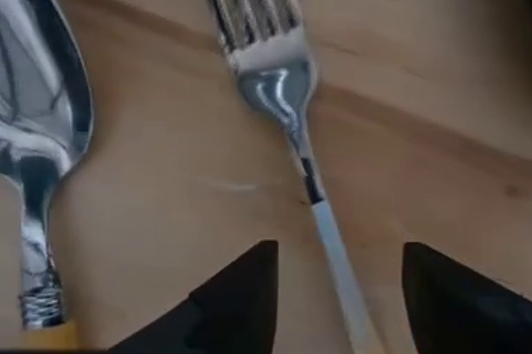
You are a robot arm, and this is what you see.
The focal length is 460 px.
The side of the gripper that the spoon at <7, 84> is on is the left.
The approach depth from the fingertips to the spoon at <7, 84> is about 14 mm.
